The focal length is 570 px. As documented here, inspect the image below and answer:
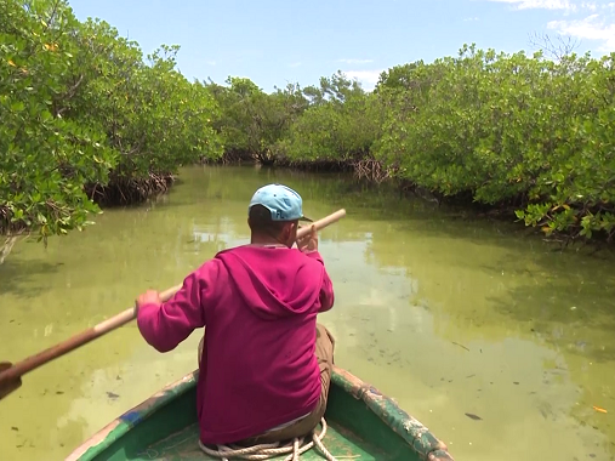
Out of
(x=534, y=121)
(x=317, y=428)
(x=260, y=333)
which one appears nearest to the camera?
(x=260, y=333)

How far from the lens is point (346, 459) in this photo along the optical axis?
240 centimetres

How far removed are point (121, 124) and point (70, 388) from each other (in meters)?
7.85

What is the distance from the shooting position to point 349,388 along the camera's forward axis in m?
2.63

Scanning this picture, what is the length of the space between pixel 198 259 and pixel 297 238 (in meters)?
4.48

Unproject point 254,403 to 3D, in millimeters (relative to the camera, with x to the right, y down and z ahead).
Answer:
(-193, 627, 2073)

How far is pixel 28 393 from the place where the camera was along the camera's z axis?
3543 mm

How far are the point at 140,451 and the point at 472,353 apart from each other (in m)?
2.66

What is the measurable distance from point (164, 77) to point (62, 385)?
8.81 m

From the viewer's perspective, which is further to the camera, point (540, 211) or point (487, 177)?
point (487, 177)

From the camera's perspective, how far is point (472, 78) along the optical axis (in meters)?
10.5

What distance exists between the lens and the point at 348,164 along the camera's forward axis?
2223cm

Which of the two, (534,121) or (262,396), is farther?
(534,121)

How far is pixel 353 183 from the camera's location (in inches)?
729

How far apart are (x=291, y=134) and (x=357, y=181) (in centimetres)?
710

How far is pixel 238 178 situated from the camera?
20.9m

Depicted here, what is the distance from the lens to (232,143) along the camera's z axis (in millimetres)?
30169

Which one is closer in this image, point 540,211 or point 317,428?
point 317,428

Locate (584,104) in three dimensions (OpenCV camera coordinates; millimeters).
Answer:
(3871, -1757, 7852)

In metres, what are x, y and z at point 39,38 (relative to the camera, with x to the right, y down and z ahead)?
(-2.74, -1.97, 5.91)

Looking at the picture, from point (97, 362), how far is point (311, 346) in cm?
245

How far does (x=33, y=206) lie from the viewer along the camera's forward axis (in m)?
5.03

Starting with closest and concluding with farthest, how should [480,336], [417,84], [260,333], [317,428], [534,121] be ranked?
[260,333], [317,428], [480,336], [534,121], [417,84]
